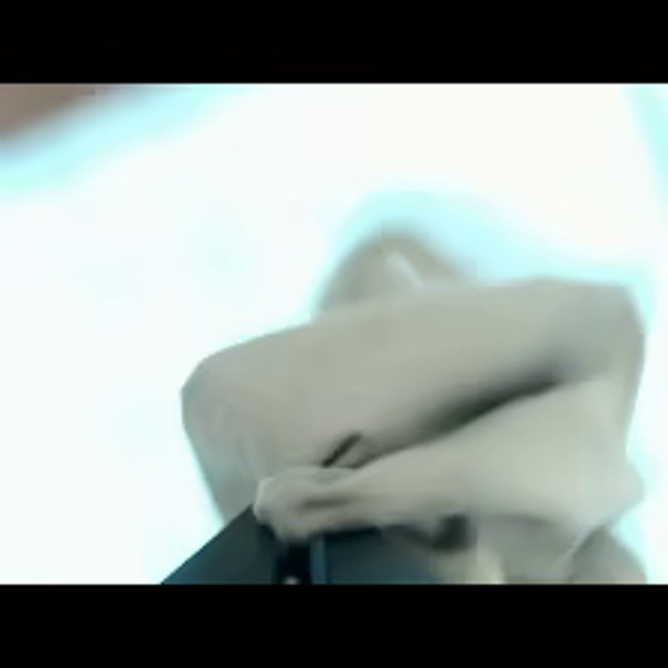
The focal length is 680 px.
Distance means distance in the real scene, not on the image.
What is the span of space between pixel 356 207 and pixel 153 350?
0.15m

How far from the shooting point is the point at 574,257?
15.61 inches

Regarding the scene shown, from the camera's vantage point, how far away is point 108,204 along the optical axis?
447 millimetres

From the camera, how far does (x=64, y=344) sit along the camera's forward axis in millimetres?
438

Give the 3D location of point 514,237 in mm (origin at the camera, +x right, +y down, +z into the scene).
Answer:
(133, -80, 406)

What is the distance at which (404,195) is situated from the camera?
16.48 inches

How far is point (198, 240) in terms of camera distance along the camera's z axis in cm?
43.2

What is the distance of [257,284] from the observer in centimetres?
42.1

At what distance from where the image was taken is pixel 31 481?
0.44 metres

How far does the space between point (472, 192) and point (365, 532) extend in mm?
310

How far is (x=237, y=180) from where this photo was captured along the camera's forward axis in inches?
17.18

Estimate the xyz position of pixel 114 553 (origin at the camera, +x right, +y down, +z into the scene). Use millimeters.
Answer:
(-105, 109, 409)

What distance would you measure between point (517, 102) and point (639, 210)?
0.328 ft

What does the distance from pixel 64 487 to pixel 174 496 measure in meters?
0.08

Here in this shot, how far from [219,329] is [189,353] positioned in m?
0.02

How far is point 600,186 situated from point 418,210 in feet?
0.35

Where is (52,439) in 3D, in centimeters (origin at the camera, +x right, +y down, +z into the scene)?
(-15.2, 4.4, 43.6)

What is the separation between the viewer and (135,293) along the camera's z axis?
0.43 m
